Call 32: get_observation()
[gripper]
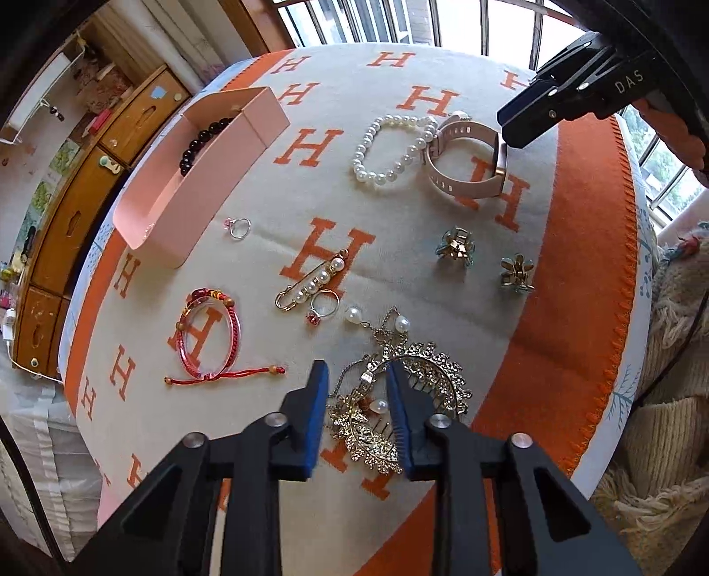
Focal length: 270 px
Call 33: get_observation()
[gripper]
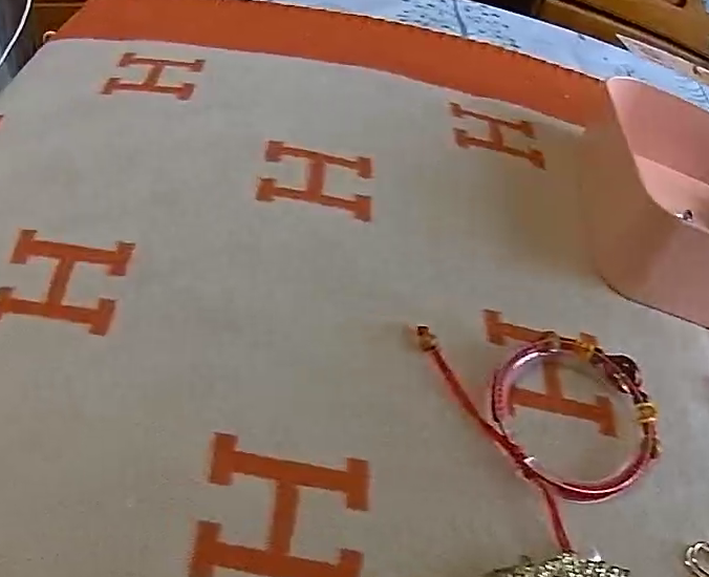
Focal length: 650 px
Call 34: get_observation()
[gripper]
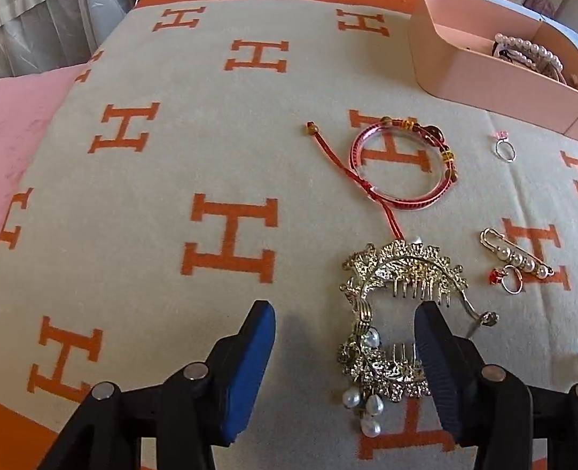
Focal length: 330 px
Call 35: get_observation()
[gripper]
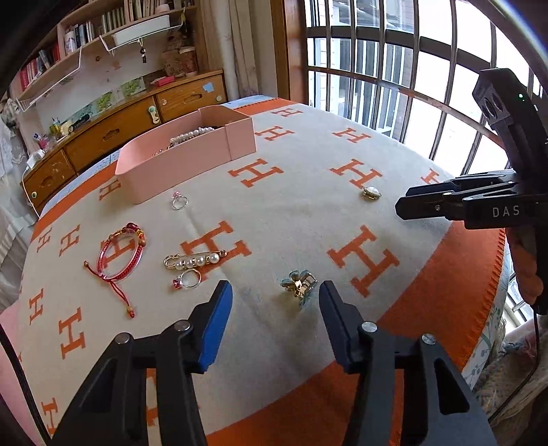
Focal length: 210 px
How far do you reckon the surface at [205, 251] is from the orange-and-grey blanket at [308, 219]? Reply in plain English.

Around 9.0cm, point to point.

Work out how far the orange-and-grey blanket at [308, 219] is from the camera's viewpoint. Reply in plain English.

Looks like 17.8cm.

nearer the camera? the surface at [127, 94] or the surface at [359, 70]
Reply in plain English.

Pretty sure it's the surface at [359, 70].

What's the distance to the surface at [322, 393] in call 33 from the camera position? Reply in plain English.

Maybe 19.7cm.

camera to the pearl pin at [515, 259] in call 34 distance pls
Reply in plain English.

About 14.7cm.

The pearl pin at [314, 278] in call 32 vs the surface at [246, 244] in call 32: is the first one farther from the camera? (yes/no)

No

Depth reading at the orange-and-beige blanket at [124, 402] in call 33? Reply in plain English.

Its depth is about 18.3cm.

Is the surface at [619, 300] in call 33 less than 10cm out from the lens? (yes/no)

No

